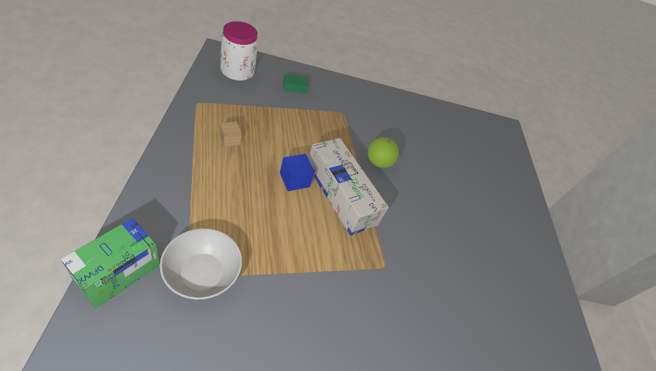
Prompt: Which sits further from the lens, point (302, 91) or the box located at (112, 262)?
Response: point (302, 91)

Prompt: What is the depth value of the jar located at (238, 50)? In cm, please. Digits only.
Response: 96.6

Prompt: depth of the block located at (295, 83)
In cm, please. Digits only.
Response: 105.2

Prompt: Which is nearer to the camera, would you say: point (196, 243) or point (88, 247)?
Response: point (88, 247)

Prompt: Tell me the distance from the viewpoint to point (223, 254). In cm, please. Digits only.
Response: 71.5

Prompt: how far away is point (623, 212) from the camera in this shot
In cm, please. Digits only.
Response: 160.2

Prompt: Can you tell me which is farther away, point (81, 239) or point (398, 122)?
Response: point (81, 239)

